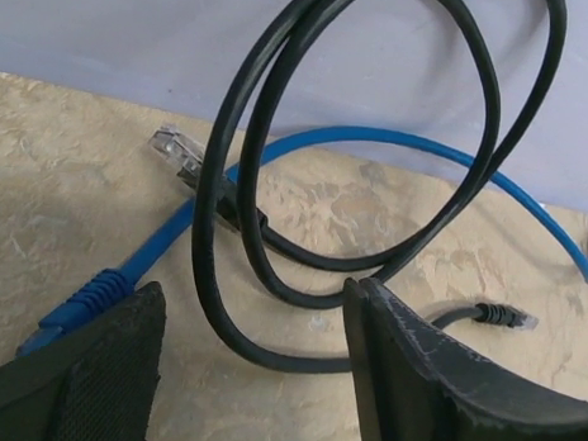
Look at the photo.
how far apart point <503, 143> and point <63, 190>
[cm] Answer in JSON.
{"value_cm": 16.5}

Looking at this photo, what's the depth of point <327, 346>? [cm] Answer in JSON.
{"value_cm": 19.3}

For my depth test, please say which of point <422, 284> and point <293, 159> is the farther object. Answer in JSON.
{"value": "point <422, 284>"}

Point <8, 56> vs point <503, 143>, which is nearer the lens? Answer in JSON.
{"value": "point <8, 56>"}

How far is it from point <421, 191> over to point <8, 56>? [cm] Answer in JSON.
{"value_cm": 19.1}

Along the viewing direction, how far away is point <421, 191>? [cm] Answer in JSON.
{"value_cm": 27.0}

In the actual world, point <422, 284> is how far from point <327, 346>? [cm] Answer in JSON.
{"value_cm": 7.1}

